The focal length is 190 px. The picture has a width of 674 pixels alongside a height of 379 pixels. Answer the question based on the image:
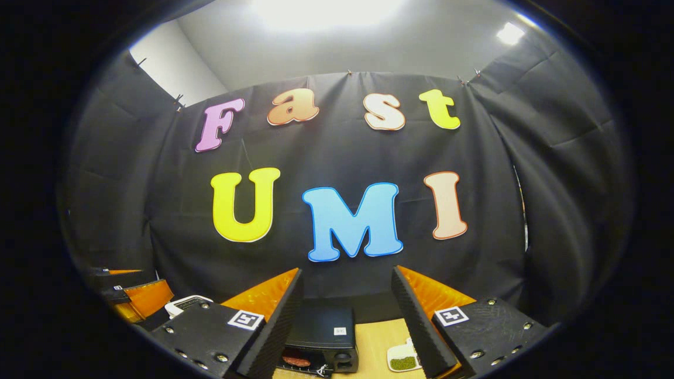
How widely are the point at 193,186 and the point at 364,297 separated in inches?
33.60

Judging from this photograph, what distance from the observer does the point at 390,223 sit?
64.3 centimetres

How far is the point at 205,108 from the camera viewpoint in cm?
72.4

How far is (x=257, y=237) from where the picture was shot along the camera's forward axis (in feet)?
1.993

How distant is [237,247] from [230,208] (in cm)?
17.0

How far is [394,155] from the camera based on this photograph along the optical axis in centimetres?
69.7

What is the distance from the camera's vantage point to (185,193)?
0.619 metres

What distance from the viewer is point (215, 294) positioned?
0.552 meters

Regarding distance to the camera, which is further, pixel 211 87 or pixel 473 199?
pixel 211 87

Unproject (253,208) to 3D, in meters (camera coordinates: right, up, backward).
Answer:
(-0.306, -0.078, -0.628)

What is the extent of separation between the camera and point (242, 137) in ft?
2.281

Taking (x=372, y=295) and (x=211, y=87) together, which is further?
(x=211, y=87)

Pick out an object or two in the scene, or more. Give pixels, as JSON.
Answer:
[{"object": "wooden worktop", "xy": [378, 333]}]

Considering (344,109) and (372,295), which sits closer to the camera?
(372,295)

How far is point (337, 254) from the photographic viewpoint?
0.628 metres

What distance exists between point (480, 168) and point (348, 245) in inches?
26.88

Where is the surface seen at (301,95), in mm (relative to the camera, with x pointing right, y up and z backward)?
(-172, 500, -763)

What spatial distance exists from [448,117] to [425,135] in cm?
21.1
